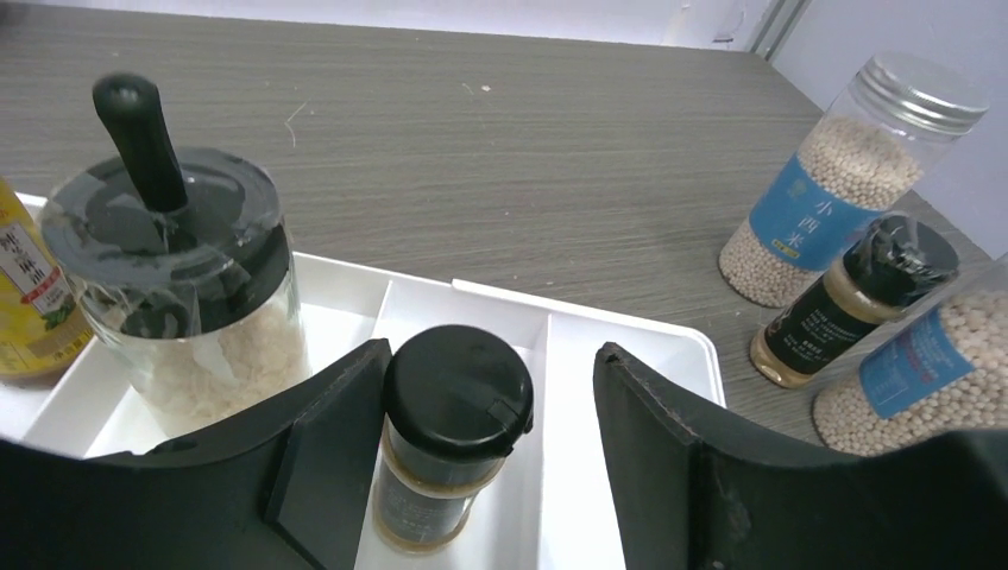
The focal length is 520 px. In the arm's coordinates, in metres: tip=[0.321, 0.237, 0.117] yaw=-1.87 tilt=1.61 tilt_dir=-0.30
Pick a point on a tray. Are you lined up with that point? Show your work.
Tray: at (540, 525)
Spot straight below the gripper: (487, 353)
Offset right in the image ≈ 0.032 m
Offset up in the image ≈ -0.023 m
Image right, in the arm's axes = (cos(yaw), sin(yaw)) = (cos(-1.87), sin(-1.87)) = (-0.295, -0.956)
Image up, in the arm's axes = (-sin(yaw), cos(yaw)) = (0.956, -0.295)
Move = offset right × image right + offset up × image up = 0.032 × (-0.295, -0.956) + (-0.023) × (0.956, -0.295) = (-0.031, -0.024) m
Target = tip + move = (0.321, 0.237) + (-0.031, -0.024) = (0.290, 0.213) m
Distance to move = √((-0.031)² + (-0.024)²) = 0.039 m
Lined up (within 0.02 m)? 0.039 ≥ 0.02, so no
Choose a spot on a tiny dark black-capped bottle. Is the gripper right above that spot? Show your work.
Tiny dark black-capped bottle: at (901, 261)
Spot straight below the gripper: (487, 353)
Offset right in the image ≈ 0.186 m
Offset up in the image ≈ 0.074 m
Image right, in the arm's axes = (cos(yaw), sin(yaw)) = (cos(-1.87), sin(-1.87)) = (-0.295, -0.956)
Image up, in the arm's axes = (-sin(yaw), cos(yaw)) = (0.956, -0.295)
Move = offset right × image right + offset up × image up = 0.186 × (-0.295, -0.956) + 0.074 × (0.956, -0.295) = (0.016, -0.200) m
Target = tip + move = (0.321, 0.237) + (0.016, -0.200) = (0.337, 0.037) m
Distance to move = √(0.016² + (-0.200)²) = 0.201 m
Lined up (within 0.02 m)? 0.201 ≥ 0.02, so no
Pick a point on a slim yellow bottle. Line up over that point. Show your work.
Slim yellow bottle: at (43, 325)
Spot straight below the gripper: (487, 353)
Offset right in the image ≈ -0.163 m
Offset up in the image ≈ 0.034 m
Image right, in the arm's axes = (cos(yaw), sin(yaw)) = (cos(-1.87), sin(-1.87)) = (-0.295, -0.956)
Image up, in the arm's axes = (-sin(yaw), cos(yaw)) = (0.956, -0.295)
Move = offset right × image right + offset up × image up = -0.163 × (-0.295, -0.956) + 0.034 × (0.956, -0.295) = (0.081, 0.146) m
Target = tip + move = (0.321, 0.237) + (0.081, 0.146) = (0.402, 0.383) m
Distance to move = √(0.081² + 0.146²) = 0.167 m
Lined up already (within 0.02 m)? 0.167 ≥ 0.02, so no
